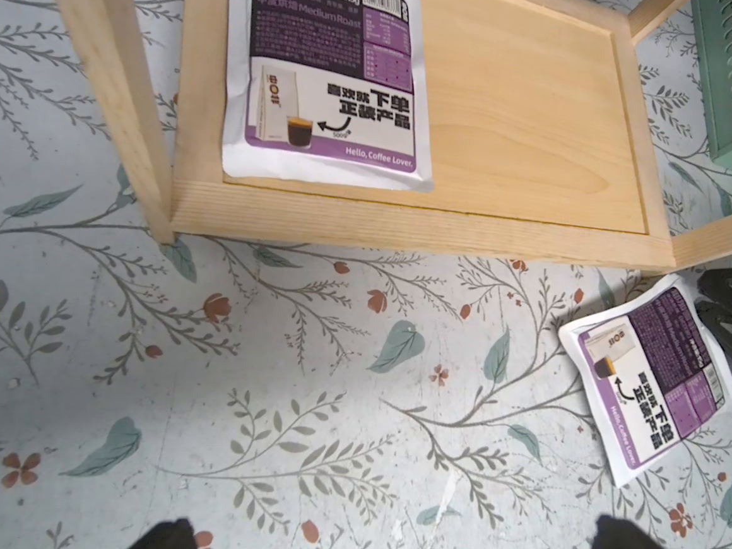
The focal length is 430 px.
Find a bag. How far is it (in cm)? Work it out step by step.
Location: (327, 118)
Edge pixels: (228, 52), (422, 60)
Size in the image = √((422 − 228)² + (60 − 52)²) = 194 px
Physical size ≈ 9.5 cm
Depth = focal length × physical size / size in the image = 430 × 9.5 / 194 = 21.1 cm
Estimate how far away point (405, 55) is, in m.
0.217
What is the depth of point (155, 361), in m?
0.178
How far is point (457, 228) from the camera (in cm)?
21.8
